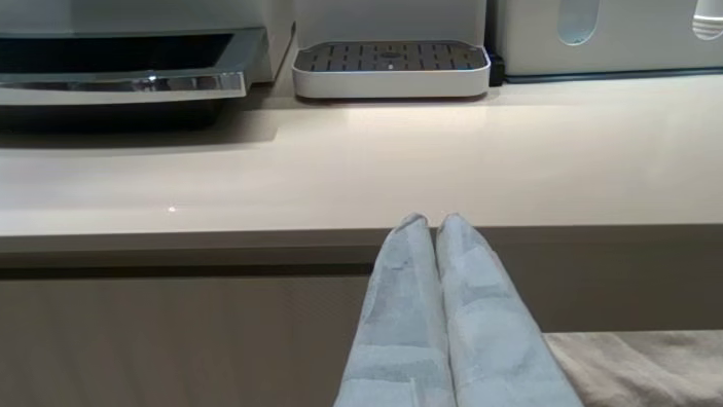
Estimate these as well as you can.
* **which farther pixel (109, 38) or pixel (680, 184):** pixel (109, 38)
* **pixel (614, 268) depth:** 46.9 centimeters
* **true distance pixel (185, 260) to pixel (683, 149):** 40.0 centimeters
